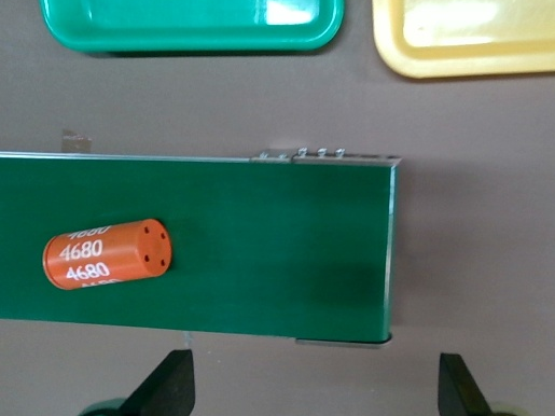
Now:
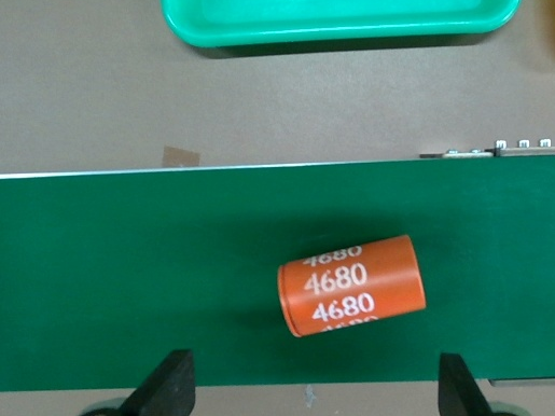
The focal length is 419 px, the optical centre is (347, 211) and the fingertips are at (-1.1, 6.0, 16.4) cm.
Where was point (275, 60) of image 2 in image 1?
[149, 62]
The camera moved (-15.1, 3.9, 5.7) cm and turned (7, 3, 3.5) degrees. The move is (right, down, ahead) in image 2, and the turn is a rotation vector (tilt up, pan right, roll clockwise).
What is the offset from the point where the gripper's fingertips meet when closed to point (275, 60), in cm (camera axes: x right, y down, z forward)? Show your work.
Same point in image 1: (149, 62)
Lens distortion: small
Corrected for the turn = (149, 62) rotated by (-7, -3, -3.5) degrees = (121, 127)
Shift in x = 121 - 275 = -154 px
Pixels from centre = 121 - 347 = -226 px
Depth = (focal length * move right - pixels from centre * move ahead) / shift = (419 * (-15.1) - (-226) * 5.7) / (-154) = (-6326.9 - (-1288.2)) / (-154) = -5038.7 / (-154) = 32.7 cm
Right of the camera = (x - centre x) * depth / focal length = (275 - 347) * 32.7 / 419 = -5.6 cm
Down from the camera = (y - centre y) * depth / focal length = (60 - 211) * 32.7 / 419 = -11.8 cm
From the fingertips = (right, down, depth) - fingertips = (-5.6, -11.8, 32.7) - (-1.1, 6.0, 16.4) = (-4.5, -17.8, 16.3) cm
Between the fingers? no
